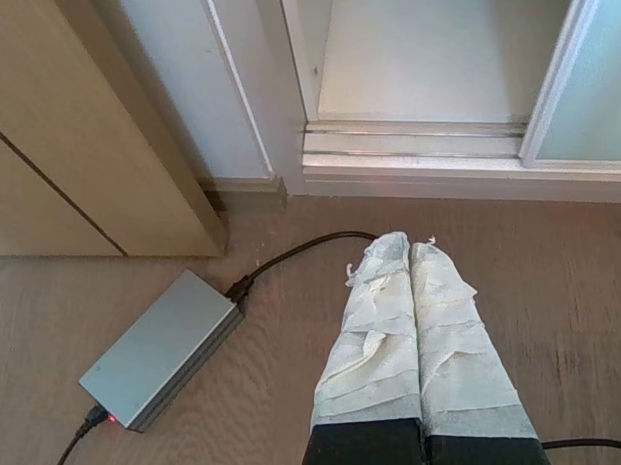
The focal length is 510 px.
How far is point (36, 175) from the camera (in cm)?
58.5
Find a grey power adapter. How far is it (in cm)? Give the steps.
Position in the image: (161, 347)
Opposite edges: (106, 412), (215, 289)
Apparent size = sqrt((215 - 106)^2 + (412 - 289)^2) = 164 px
Real size ≈ 21.1 cm
Depth = focal length * real size / apparent size = 510 * 21.1 / 164 = 65.6 cm
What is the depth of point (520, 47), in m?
0.872
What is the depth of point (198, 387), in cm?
71.9
